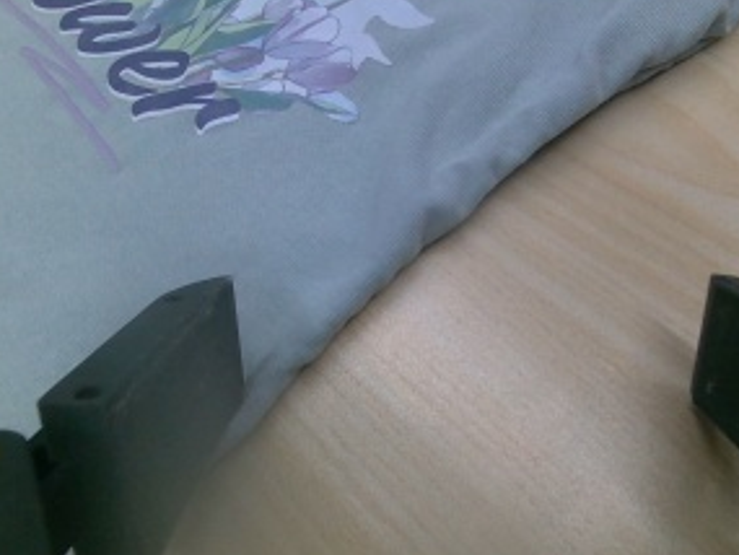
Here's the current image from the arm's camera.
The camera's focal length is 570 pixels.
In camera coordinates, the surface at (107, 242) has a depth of 4.8 inches.
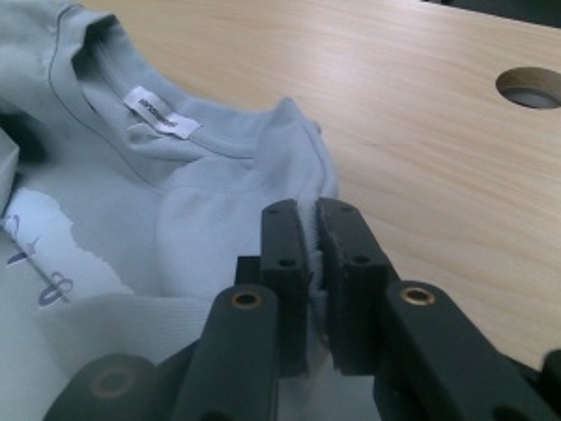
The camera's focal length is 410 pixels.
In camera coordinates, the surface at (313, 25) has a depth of 14.7 inches.
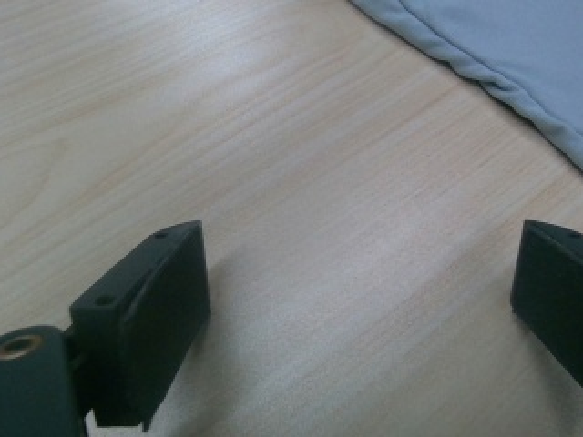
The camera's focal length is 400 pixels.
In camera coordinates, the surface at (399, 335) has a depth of 3.8 inches.
